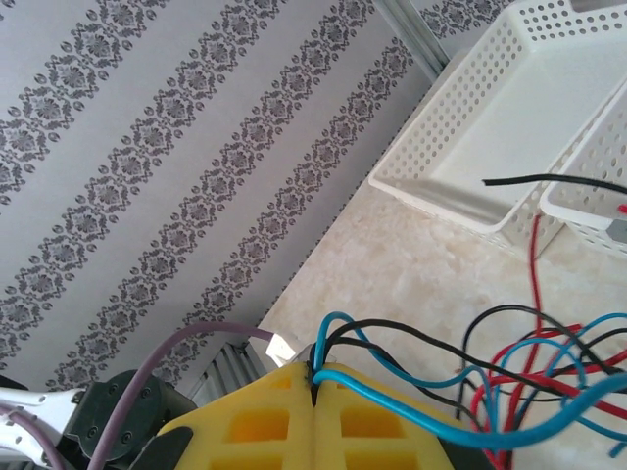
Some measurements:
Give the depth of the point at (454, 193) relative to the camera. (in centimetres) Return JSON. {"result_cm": 54.0}
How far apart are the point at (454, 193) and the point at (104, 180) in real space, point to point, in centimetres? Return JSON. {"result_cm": 54.1}
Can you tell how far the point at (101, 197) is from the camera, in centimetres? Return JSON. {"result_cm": 62.0}
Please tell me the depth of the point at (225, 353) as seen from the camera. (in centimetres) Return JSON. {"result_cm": 75.5}
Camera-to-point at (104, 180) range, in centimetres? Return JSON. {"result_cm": 61.6}
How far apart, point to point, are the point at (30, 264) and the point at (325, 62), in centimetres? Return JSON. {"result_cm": 61.2}
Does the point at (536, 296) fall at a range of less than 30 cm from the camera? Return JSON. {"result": false}
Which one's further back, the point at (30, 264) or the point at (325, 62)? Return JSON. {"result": "point at (325, 62)"}
